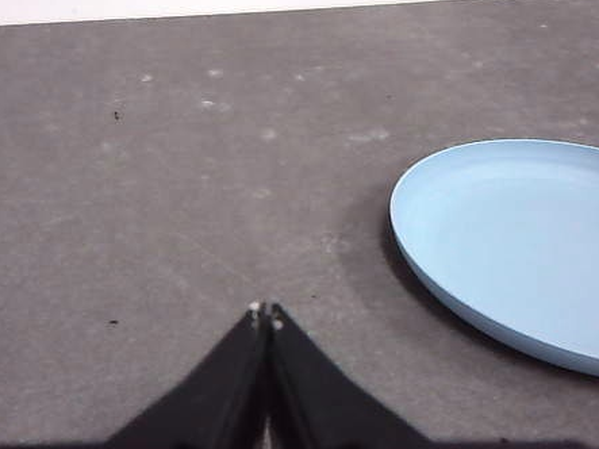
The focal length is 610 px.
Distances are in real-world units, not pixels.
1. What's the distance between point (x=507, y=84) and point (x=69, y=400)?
A string stretched from point (x=507, y=84) to point (x=69, y=400) would measure 477 millimeters.
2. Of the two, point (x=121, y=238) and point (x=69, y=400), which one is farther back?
Between point (x=121, y=238) and point (x=69, y=400), the greater distance from the camera belongs to point (x=121, y=238).
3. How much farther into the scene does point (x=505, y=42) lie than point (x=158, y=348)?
The additional distance from the camera to point (x=505, y=42), beyond point (x=158, y=348), is 388 millimeters.
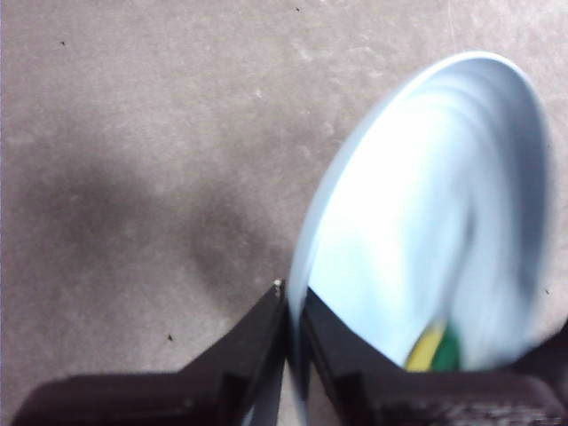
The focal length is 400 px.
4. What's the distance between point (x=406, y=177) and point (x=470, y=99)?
A string stretched from point (x=406, y=177) to point (x=470, y=99) would measure 47 millimeters.
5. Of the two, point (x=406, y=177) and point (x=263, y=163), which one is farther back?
Between point (x=406, y=177) and point (x=263, y=163), the greater distance from the camera belongs to point (x=263, y=163).
